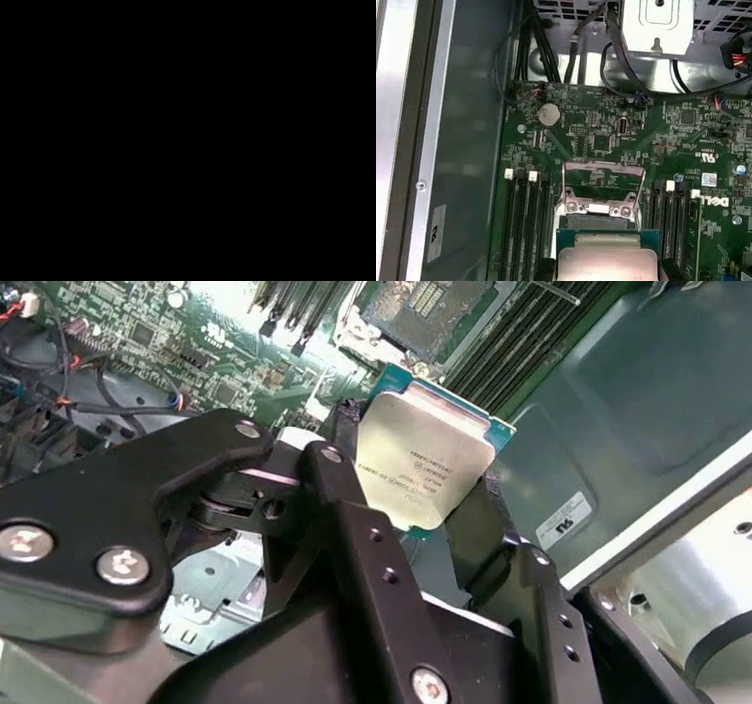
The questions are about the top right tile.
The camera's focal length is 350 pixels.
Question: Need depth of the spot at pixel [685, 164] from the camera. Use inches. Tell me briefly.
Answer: 11.9 inches or so.

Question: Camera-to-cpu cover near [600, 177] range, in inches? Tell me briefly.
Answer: It's about 12.2 inches away.

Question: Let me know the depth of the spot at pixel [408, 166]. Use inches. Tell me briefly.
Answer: The depth is 6.6 inches.

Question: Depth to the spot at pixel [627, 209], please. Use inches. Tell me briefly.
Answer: That's 11.8 inches.

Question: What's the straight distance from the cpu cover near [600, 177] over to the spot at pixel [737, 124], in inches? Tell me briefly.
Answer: Looks like 5.1 inches.

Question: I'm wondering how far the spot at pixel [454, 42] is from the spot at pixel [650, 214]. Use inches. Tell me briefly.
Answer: roughly 8.3 inches

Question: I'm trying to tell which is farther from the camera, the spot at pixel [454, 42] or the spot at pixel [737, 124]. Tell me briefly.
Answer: The spot at pixel [737, 124], I'd say.

